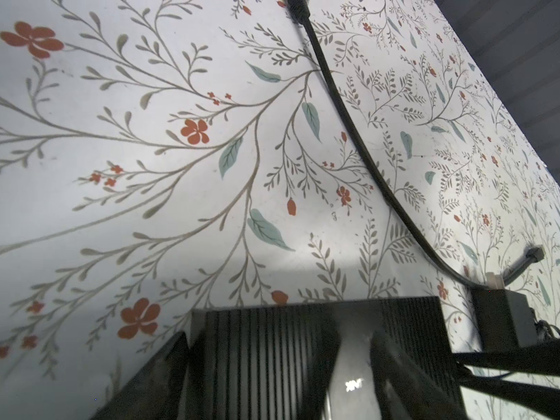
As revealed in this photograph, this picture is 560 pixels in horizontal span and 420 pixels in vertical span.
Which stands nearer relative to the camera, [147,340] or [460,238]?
[147,340]

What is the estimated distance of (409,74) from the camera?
0.959 feet

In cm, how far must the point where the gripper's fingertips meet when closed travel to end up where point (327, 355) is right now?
2.2

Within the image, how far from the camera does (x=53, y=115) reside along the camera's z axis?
0.10 metres

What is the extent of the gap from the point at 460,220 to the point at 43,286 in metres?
0.31

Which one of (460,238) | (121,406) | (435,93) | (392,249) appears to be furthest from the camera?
(435,93)

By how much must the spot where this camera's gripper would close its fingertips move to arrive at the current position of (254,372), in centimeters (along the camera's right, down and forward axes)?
(-0.8, 0.4, -0.9)

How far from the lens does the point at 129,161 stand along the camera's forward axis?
0.362ft

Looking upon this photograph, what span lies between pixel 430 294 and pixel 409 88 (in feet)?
0.72

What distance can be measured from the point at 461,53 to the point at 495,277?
0.40 m

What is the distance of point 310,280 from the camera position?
0.14m

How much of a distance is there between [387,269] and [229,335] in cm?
12.8

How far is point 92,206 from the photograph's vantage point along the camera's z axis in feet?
0.32

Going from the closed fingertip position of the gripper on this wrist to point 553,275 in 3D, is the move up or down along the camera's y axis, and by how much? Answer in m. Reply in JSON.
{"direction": "down", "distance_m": 0.031}

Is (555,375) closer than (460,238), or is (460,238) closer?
(555,375)

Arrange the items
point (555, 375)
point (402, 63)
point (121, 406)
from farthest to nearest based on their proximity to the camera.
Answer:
point (402, 63) > point (555, 375) > point (121, 406)

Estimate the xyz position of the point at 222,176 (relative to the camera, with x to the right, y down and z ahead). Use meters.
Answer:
(-0.032, -0.017, 0.131)

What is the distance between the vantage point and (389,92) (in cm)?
25.3

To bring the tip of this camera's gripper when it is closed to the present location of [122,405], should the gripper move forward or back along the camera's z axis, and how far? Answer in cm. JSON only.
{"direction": "back", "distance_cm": 3.3}

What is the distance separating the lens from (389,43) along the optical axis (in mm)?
293

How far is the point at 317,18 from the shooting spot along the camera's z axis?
0.23 m

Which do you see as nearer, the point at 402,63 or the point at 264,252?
the point at 264,252

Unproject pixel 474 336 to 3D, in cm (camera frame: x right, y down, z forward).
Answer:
(16.1, 9.8, 19.6)

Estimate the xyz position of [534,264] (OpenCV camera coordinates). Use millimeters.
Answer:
(320, 64, 297)

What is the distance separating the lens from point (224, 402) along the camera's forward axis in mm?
79

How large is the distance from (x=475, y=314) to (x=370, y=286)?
4.91 inches

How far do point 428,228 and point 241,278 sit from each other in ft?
0.58
